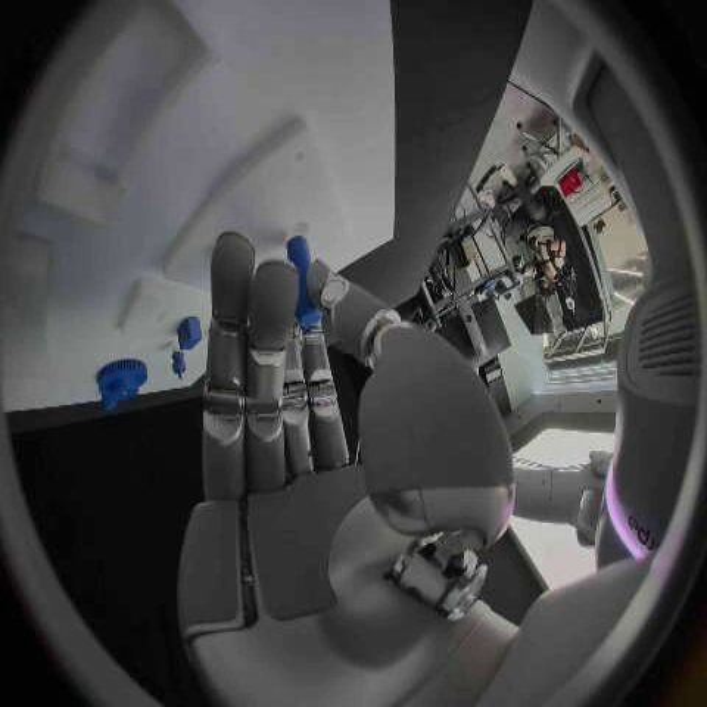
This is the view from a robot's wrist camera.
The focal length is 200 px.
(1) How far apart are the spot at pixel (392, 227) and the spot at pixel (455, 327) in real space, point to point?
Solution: around 1252 millimetres
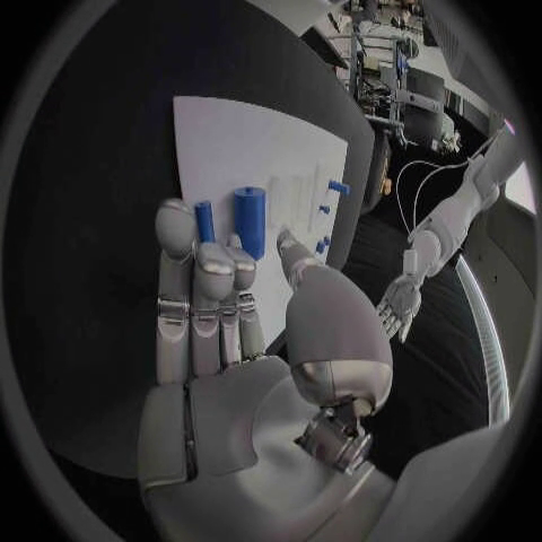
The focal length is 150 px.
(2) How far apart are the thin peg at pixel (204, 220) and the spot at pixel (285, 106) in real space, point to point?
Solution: around 154 millimetres
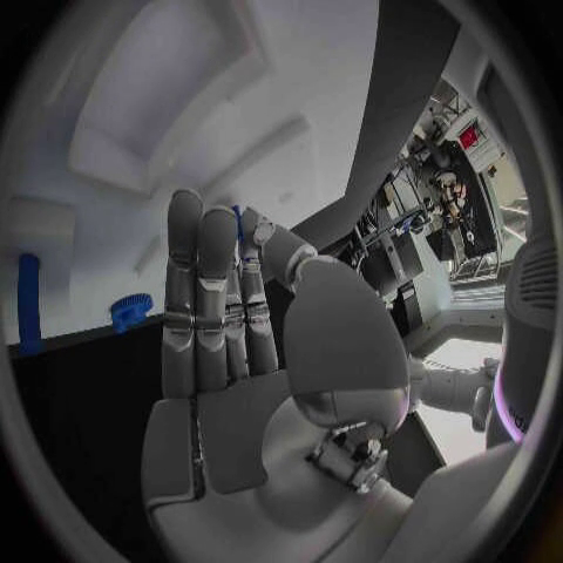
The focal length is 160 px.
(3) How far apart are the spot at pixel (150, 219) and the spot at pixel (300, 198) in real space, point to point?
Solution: around 147 millimetres
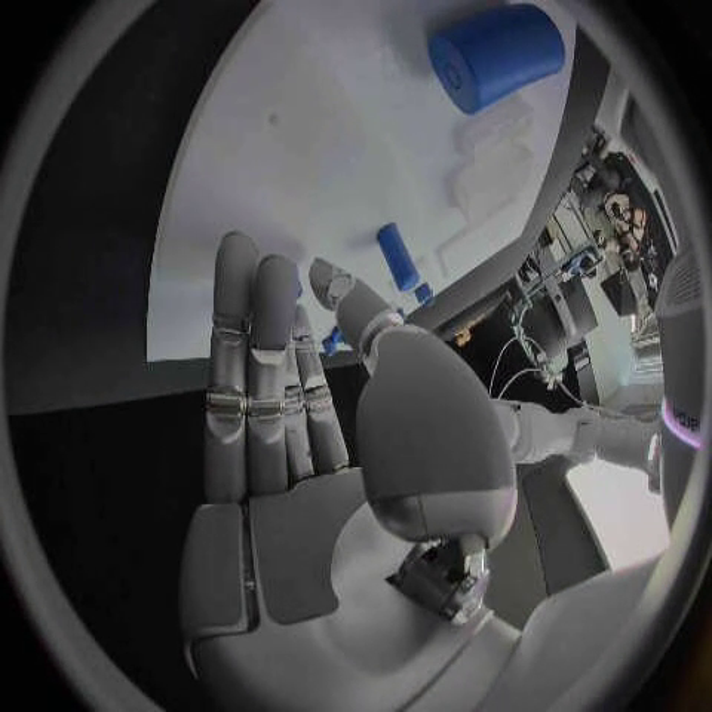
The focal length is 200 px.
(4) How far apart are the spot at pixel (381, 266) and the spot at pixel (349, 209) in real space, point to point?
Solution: around 80 millimetres
